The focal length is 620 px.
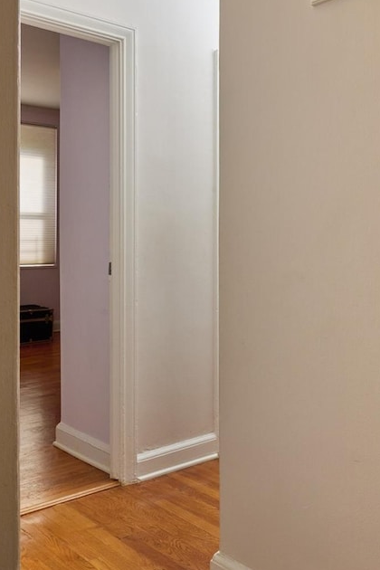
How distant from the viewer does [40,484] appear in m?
2.92

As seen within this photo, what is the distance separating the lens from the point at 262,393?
5.93 ft

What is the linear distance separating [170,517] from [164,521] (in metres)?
0.05

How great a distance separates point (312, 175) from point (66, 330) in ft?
7.25

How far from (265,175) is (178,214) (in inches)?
53.1

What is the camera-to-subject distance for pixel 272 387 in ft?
5.82

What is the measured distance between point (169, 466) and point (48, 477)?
59 centimetres

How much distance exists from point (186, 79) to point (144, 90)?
0.29 meters

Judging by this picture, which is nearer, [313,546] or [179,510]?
[313,546]

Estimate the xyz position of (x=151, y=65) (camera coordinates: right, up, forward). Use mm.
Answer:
(-182, 1048, 2965)

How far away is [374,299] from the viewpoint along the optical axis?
1.49m

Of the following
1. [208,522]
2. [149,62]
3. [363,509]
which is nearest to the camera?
[363,509]

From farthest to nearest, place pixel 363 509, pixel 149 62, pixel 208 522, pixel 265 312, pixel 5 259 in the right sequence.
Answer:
pixel 149 62 > pixel 208 522 > pixel 265 312 > pixel 363 509 > pixel 5 259

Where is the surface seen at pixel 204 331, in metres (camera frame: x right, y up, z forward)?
(0.08, -0.25, 3.25)

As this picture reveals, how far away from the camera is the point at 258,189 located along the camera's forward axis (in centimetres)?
181

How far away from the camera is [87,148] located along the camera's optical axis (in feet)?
10.7

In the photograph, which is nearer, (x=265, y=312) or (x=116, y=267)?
(x=265, y=312)

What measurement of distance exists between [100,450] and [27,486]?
0.40 meters

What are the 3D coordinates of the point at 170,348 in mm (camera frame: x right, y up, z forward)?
(-96, -320, 3090)

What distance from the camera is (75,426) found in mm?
3383

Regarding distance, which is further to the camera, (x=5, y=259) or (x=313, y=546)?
(x=313, y=546)

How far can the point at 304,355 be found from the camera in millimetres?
1674

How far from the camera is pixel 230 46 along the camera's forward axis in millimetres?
1896
